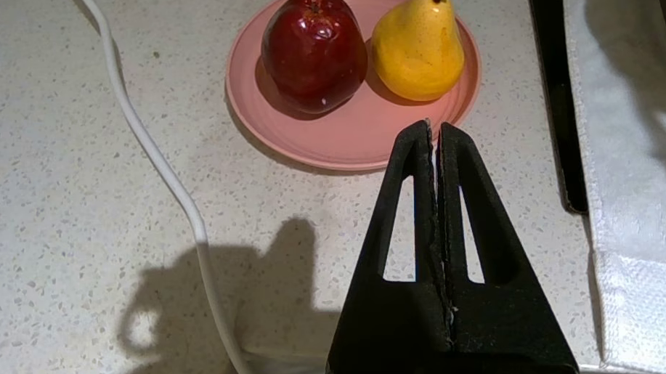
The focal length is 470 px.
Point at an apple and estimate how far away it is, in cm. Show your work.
Position in the image: (314, 55)
Edge pixels: (285, 3), (346, 99)
Size in pixels = sqrt((346 - 285)^2 + (99 - 3)^2) = 114 px
Actual size ≈ 7.9 cm
Depth = focal length * actual size / size in pixels = 470 * 7.9 / 114 = 32.6 cm
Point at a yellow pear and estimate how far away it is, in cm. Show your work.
Position in the image: (418, 55)
Edge pixels: (372, 48), (460, 39)
Size in pixels = sqrt((460 - 372)^2 + (48 - 39)^2) = 88 px
Actual size ≈ 6.5 cm
Depth = focal length * actual size / size in pixels = 470 * 6.5 / 88 = 34.7 cm
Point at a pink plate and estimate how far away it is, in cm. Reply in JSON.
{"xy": [340, 141], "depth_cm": 35.8}
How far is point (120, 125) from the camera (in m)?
0.37
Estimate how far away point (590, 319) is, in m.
0.29
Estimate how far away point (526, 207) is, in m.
0.33
